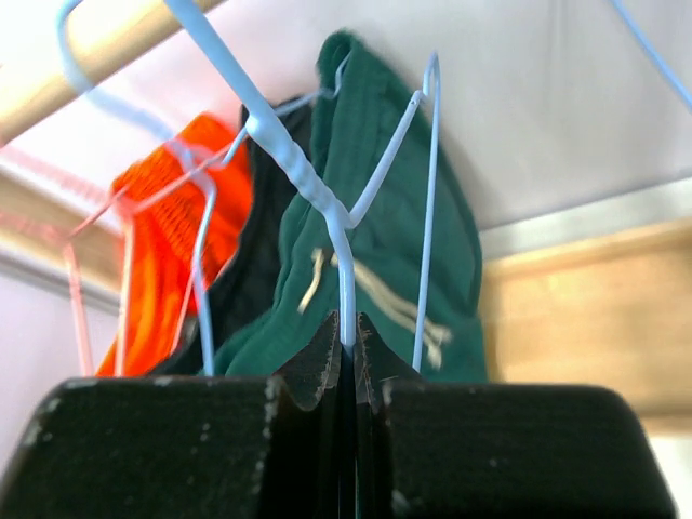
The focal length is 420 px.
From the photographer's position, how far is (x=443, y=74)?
1.443 feet

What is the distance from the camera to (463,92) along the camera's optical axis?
0.462 m

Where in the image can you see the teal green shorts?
(378,205)

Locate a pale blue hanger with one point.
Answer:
[290, 162]

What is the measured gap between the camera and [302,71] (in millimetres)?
440

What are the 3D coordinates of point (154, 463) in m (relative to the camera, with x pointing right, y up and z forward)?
(-0.017, -0.019, 0.033)

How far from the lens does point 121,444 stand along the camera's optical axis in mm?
34

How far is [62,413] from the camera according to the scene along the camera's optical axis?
36 mm

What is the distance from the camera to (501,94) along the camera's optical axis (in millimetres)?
469

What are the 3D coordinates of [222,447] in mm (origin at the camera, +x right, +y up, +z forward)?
(-11, -17, 34)

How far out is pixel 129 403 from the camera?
0.120 ft

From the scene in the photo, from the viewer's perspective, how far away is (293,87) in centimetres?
45.5
